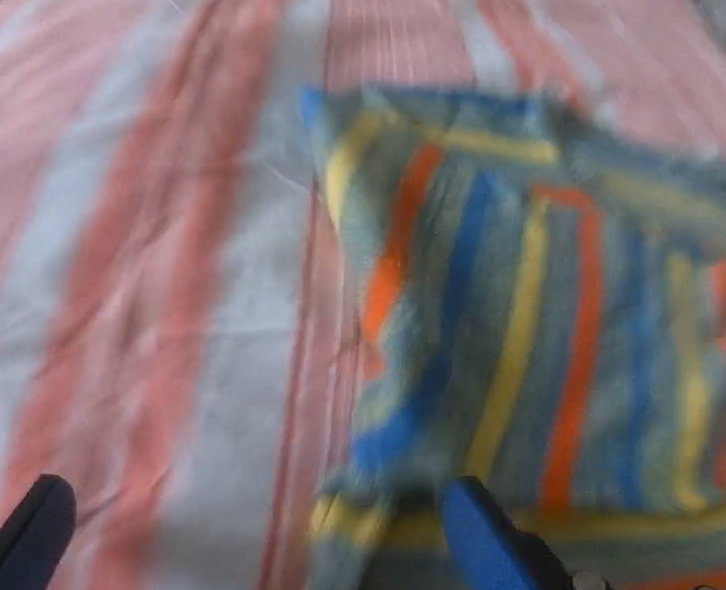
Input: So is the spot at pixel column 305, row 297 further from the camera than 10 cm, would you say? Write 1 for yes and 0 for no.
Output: 1
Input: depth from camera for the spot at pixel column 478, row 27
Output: 27.4 cm.
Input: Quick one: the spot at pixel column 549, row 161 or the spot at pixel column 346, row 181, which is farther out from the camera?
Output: The spot at pixel column 549, row 161.
